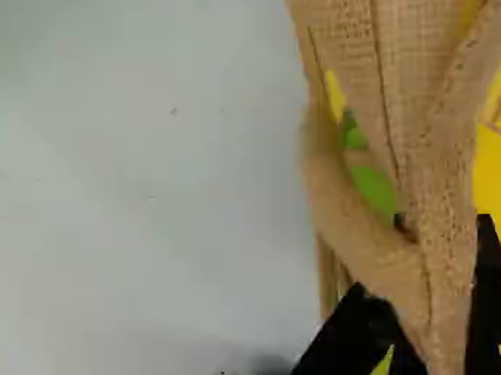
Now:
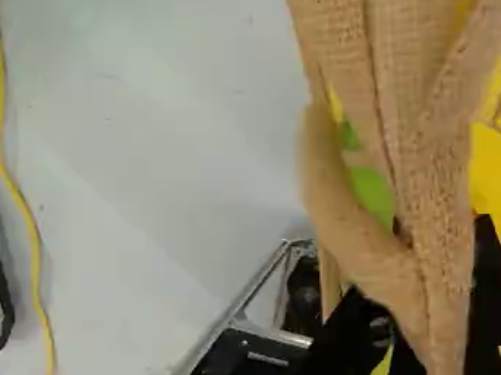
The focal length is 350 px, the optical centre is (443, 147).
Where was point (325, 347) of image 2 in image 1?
on the gripper
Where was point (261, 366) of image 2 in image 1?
out of view
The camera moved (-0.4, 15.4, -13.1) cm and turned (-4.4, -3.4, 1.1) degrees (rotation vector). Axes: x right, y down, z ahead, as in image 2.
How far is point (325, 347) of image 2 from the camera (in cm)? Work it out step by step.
Match in image 1: it moves with the camera, so can't triangulate
Depth by eye ≈ 10.5 cm
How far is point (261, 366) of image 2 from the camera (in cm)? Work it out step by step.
Match in image 1: out of view, so can't triangulate
Depth by eye ≈ 46.5 cm
